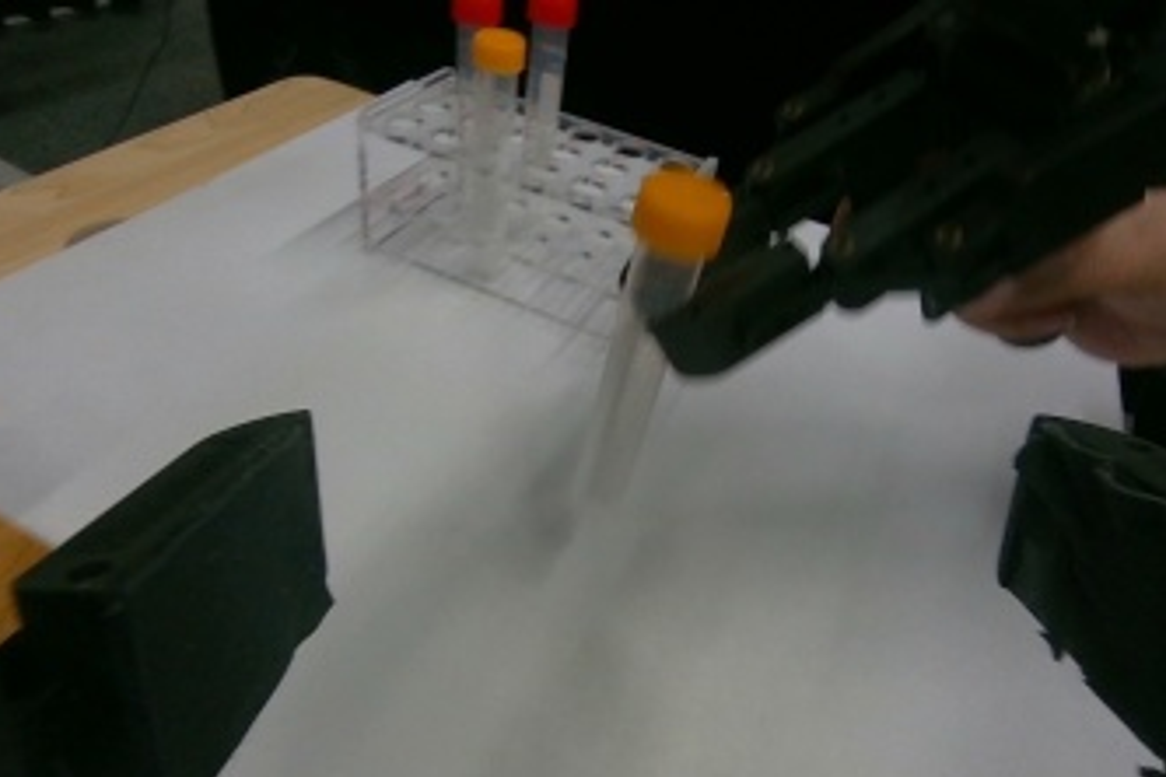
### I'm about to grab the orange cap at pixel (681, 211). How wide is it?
19 mm

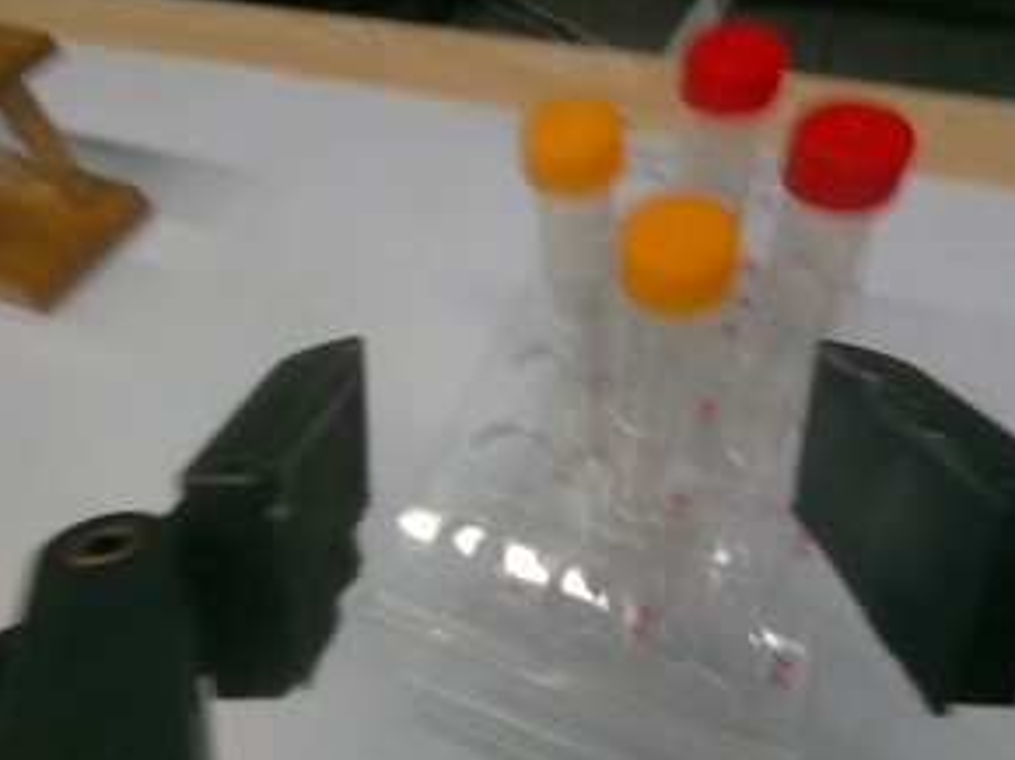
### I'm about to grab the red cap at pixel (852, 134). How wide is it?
18 mm

